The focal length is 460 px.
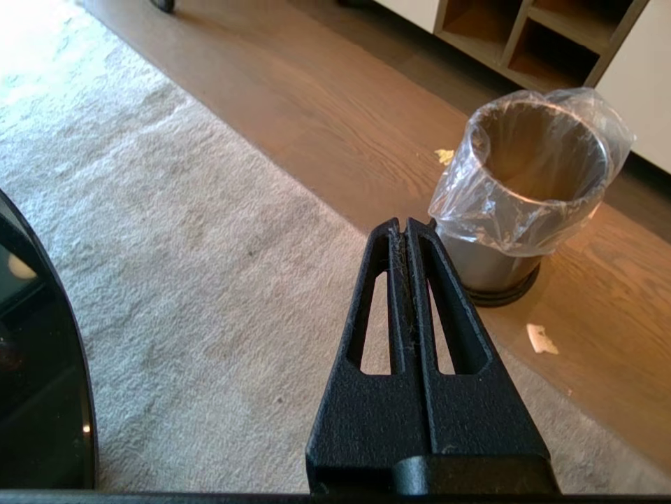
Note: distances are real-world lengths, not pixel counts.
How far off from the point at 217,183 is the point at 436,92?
58.0 centimetres

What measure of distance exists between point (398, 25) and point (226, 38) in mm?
466

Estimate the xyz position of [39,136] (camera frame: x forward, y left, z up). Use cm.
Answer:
(103.6, 64.8, 25.2)

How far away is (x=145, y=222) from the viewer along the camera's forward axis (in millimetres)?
925

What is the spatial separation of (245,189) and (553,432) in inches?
28.99

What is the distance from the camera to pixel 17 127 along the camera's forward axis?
105.2cm

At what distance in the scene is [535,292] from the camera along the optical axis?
2.803 feet

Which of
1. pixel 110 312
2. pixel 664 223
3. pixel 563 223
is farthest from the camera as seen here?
pixel 664 223

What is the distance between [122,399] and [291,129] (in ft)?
2.14

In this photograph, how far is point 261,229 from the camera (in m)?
0.92

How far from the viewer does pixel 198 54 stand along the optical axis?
1.19 m

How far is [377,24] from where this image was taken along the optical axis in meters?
1.26

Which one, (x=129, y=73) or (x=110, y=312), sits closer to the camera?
(x=110, y=312)

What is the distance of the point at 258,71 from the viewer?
1.16 meters

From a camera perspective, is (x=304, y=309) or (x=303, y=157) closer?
(x=304, y=309)

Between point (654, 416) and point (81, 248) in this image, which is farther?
point (81, 248)

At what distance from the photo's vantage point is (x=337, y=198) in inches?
38.08

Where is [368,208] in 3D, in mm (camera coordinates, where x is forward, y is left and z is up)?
(954, -69, 89)

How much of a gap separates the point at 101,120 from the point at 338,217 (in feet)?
1.96

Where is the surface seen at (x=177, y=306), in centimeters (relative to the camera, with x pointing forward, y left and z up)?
(83.5, 28.4, -9.8)

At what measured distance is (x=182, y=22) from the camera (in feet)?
4.11

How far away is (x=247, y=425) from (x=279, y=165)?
1.784 feet

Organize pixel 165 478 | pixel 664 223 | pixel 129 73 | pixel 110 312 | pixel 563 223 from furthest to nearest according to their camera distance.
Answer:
pixel 129 73 → pixel 664 223 → pixel 110 312 → pixel 165 478 → pixel 563 223
